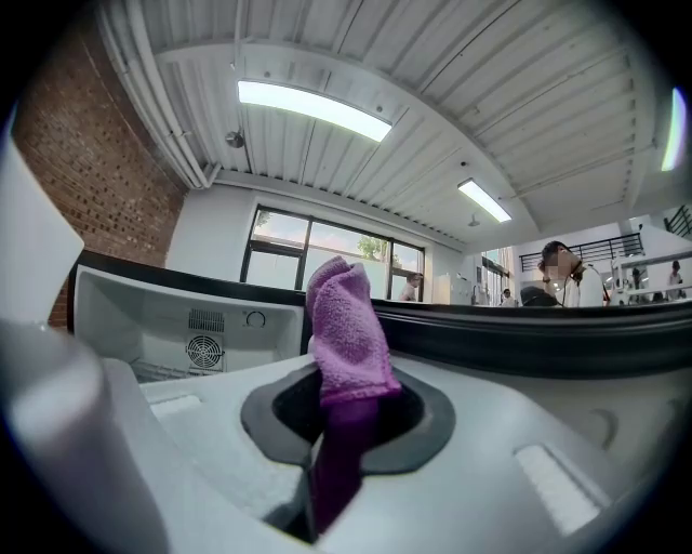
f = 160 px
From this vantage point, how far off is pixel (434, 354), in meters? Somewhere near 0.08 m.
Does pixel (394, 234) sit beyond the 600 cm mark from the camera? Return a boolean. false
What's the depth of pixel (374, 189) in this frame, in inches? I'd say 86 in.
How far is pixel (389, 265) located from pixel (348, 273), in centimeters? The distance is about 304 cm.
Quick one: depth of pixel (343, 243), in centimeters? Around 279 cm.
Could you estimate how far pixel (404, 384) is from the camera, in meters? I'd say 0.06 m.
